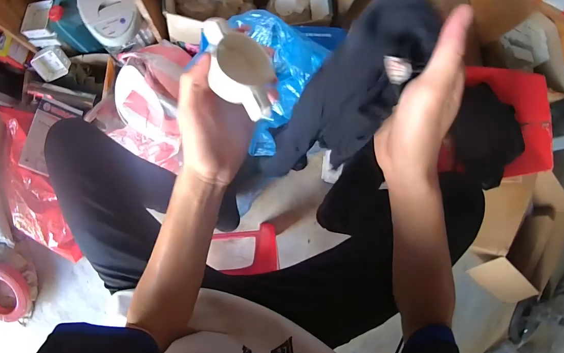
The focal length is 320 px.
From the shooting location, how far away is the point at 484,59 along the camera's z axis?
2.532 ft

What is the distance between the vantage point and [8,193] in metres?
0.821

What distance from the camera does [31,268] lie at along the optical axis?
0.987 metres

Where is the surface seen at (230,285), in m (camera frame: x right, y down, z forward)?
(-0.085, 0.197, 0.536)

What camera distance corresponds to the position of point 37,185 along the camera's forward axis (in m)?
0.801

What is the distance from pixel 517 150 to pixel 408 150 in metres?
0.545

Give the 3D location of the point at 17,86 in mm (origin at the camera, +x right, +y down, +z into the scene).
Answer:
(-1051, -324, 896)

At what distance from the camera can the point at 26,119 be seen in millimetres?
755

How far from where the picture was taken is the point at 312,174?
3.658ft

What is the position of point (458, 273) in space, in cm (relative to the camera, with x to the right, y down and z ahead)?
(72.1, 41.1, 109.0)

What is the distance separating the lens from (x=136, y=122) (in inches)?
31.93

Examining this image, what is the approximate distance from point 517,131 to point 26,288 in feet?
5.354

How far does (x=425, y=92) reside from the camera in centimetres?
19.0

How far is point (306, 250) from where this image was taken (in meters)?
1.069
